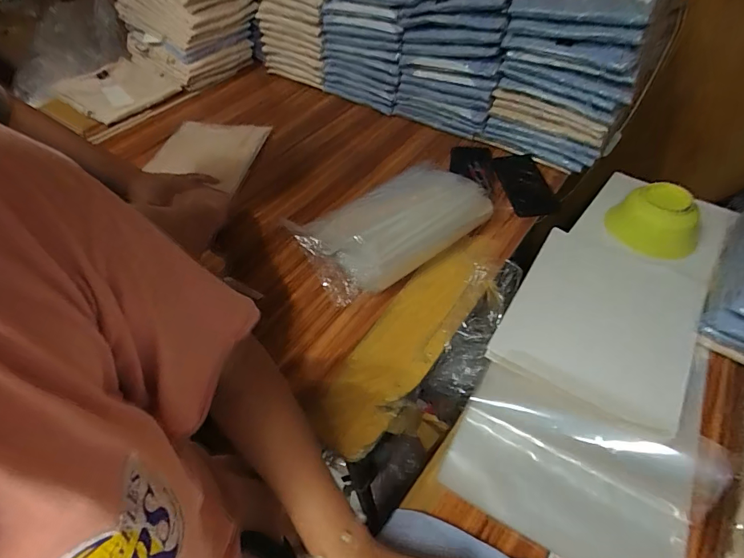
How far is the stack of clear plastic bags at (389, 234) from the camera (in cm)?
66.8
